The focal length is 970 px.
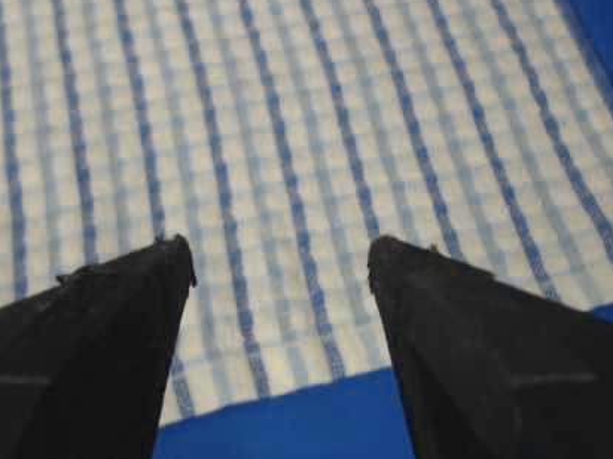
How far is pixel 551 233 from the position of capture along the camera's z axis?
1.152 feet

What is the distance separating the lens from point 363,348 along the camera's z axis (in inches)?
12.99

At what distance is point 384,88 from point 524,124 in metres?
0.06

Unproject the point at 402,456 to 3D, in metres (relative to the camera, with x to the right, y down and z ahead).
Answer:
(0.030, 0.072, 0.310)

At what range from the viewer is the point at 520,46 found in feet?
1.31

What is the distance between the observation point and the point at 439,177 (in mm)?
365

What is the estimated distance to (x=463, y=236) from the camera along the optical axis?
35.1cm

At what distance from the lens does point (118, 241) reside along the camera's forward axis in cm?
35.4

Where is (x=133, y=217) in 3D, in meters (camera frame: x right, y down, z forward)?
(-0.065, -0.004, 0.359)

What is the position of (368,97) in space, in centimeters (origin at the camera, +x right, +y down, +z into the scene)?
(2.5, -5.3, 38.6)

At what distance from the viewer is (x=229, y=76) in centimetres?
39.3

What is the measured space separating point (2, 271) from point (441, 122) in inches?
6.90

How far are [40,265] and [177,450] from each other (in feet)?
0.29

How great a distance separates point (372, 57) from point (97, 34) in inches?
4.60

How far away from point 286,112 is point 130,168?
6.5 centimetres

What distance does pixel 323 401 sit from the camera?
320mm

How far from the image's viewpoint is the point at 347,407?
319 mm

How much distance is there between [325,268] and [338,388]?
0.05 meters
